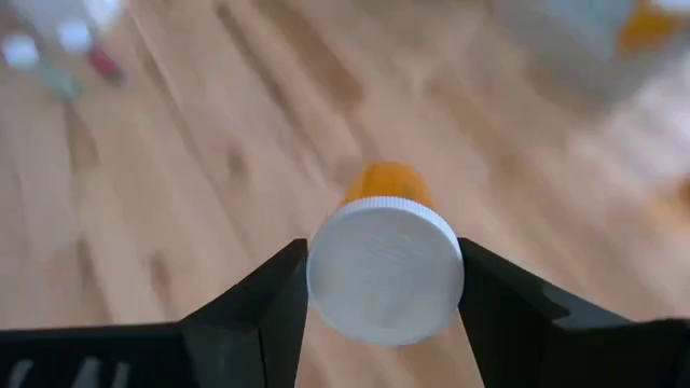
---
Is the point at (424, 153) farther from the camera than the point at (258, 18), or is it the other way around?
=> point at (258, 18)
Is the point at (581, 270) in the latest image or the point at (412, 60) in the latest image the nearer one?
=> point at (581, 270) in the latest image
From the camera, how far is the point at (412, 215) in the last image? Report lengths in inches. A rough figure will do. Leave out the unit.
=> 3
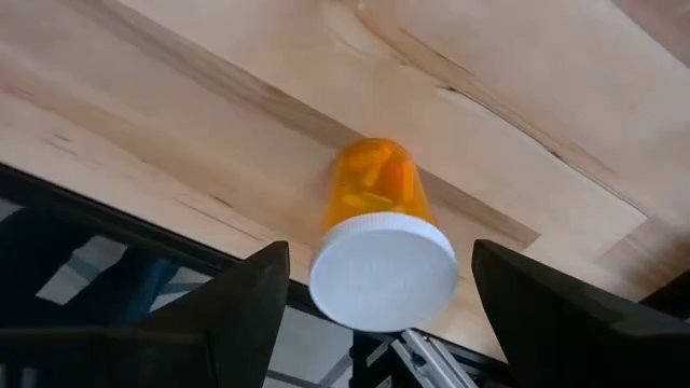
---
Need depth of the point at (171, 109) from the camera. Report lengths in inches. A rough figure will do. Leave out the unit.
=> 6
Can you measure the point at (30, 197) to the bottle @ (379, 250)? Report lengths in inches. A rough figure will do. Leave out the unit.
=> 7
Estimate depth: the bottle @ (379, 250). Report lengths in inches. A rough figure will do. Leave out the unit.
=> 4
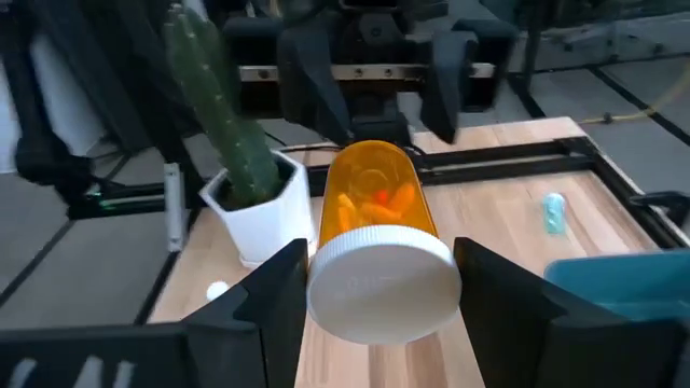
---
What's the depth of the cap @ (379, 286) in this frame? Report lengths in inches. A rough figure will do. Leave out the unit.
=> 4
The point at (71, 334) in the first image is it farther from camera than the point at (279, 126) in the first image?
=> no
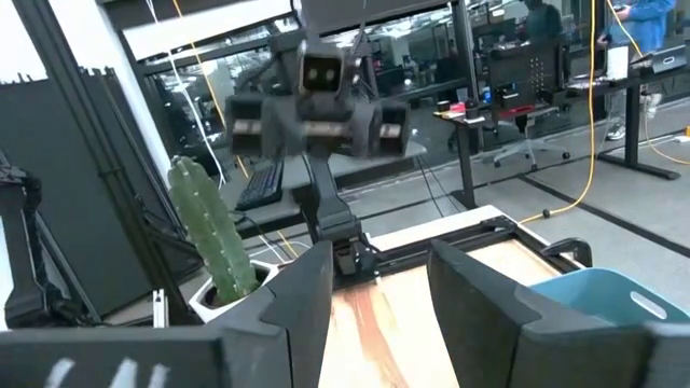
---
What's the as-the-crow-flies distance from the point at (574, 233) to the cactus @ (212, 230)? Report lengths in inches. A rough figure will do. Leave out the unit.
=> 93
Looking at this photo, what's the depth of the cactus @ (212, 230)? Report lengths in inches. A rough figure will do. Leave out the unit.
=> 21
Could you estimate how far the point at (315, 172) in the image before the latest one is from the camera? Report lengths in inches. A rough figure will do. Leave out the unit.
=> 27
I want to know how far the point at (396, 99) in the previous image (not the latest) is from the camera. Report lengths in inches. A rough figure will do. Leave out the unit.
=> 8
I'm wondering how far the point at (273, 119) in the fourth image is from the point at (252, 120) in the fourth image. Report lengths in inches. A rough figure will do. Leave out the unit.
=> 1
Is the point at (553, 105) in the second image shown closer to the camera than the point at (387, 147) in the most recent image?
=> yes
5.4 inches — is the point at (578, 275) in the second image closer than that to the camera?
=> no
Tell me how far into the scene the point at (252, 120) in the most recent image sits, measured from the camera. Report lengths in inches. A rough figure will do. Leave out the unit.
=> 14
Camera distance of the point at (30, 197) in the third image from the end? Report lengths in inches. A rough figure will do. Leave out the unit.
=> 7
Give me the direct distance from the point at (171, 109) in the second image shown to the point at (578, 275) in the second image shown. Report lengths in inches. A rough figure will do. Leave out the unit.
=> 9
